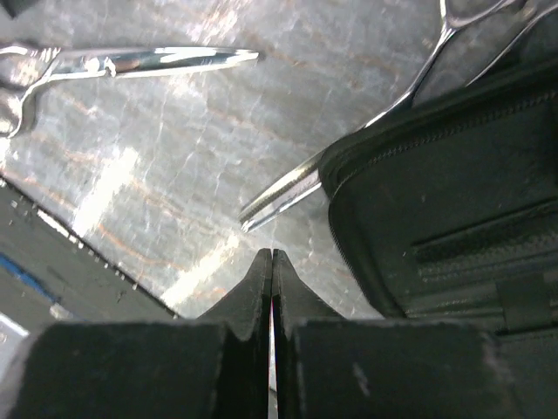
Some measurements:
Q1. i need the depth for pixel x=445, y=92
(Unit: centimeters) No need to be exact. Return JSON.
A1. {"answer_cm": 13}

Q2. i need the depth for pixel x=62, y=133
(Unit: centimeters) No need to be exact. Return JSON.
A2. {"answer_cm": 17}

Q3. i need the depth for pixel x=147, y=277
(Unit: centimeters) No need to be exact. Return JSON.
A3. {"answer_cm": 21}

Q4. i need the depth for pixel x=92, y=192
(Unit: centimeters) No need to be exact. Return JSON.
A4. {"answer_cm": 18}

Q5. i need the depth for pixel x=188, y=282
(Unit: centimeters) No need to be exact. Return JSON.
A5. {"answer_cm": 20}

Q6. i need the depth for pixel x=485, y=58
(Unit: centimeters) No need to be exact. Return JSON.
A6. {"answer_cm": 12}

